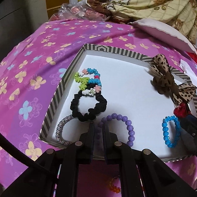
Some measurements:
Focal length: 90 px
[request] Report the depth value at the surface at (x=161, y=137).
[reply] about 13.7 centimetres
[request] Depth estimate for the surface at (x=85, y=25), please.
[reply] about 39.2 centimetres
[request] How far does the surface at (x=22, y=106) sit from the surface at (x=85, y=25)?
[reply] about 49.3 centimetres
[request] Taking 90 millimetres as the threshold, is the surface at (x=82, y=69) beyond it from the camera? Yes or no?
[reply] yes
